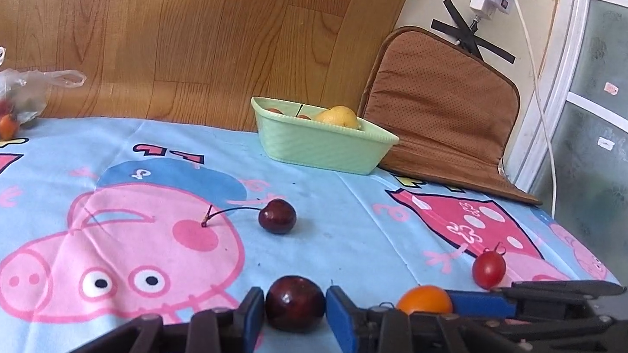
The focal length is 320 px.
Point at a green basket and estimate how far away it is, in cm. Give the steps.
Pixel: (321, 139)
Edges: (256, 125), (391, 147)
Span in pixels = √((391 − 256)² + (147 − 125)²) = 137 px
Physical span ≈ 15.6 cm
Depth = focal length × physical span / span in pixels = 320 × 15.6 / 137 = 36.4 cm
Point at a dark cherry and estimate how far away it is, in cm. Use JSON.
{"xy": [295, 304], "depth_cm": 14.6}
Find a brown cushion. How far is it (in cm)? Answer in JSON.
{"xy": [446, 109], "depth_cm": 52.2}
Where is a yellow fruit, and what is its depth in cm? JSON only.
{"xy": [340, 117], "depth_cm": 42.6}
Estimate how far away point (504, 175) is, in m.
0.595
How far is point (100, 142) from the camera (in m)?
0.298
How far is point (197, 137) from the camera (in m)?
0.371
